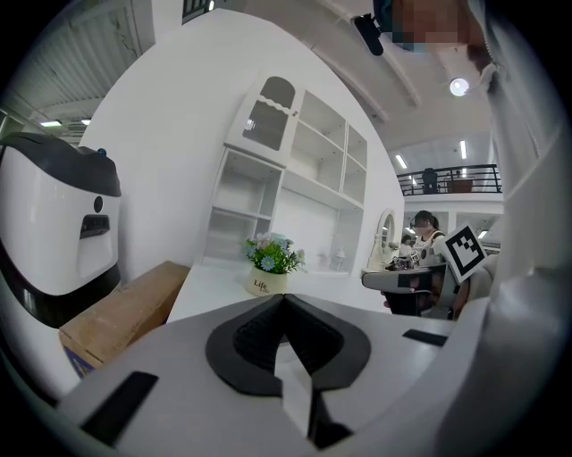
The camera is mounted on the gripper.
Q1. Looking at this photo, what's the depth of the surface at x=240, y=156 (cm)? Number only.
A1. 53.0

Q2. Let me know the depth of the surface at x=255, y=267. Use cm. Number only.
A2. 38.2

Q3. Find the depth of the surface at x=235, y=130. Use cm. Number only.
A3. 48.2

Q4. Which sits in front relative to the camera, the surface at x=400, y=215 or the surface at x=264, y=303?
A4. surface at x=264, y=303

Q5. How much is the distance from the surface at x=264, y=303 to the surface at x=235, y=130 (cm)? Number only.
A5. 64.4

